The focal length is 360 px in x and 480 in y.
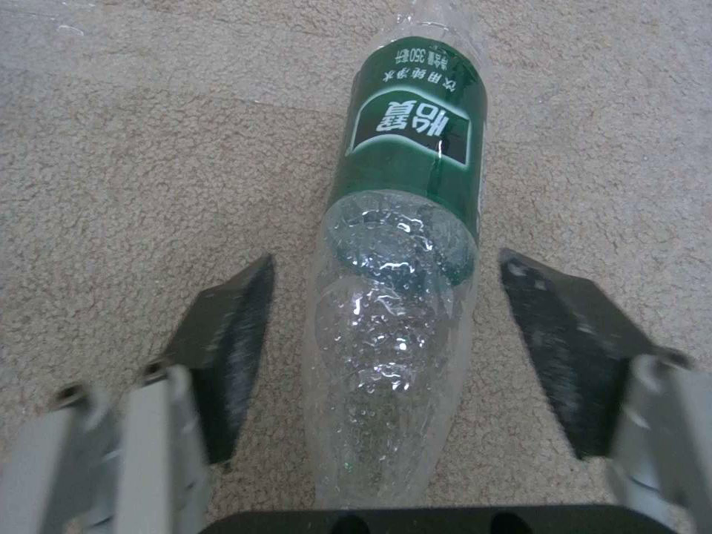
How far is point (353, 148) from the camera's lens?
135mm

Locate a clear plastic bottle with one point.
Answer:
(400,253)
